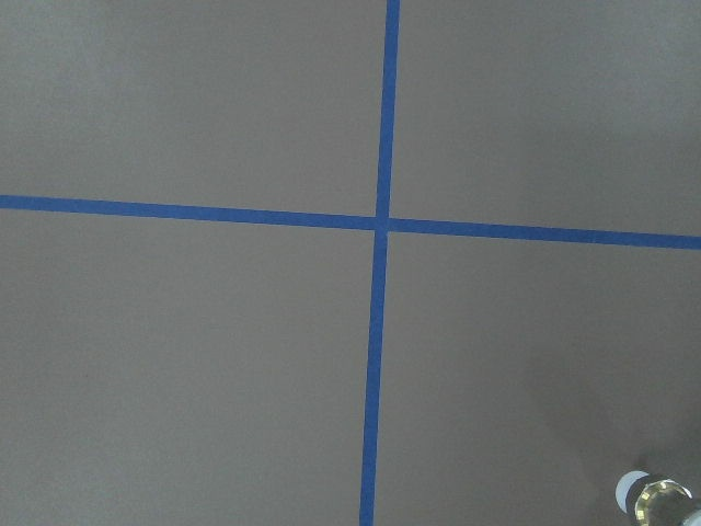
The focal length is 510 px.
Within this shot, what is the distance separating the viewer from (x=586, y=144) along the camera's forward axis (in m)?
0.39

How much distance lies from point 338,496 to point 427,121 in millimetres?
286

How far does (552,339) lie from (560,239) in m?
0.07

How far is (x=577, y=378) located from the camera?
14.84 inches

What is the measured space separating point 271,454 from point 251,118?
0.814 ft

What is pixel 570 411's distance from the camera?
1.232 feet

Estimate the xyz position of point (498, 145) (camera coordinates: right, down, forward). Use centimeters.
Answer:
(11.2, -9.1, 38.5)

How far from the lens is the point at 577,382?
1.236ft

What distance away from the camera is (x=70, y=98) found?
0.38 meters

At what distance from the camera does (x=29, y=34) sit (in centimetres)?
38.3

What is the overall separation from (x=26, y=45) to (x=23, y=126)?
0.06 metres

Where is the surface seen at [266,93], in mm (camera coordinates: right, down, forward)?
(-63, -129, 383)

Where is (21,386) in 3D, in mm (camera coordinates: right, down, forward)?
(-240, 88, 369)

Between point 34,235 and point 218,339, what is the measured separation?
15.7 cm

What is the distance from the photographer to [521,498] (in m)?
0.37

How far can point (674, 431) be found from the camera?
1.234 ft

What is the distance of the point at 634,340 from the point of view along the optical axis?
1.244ft

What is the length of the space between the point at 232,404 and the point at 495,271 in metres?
0.22
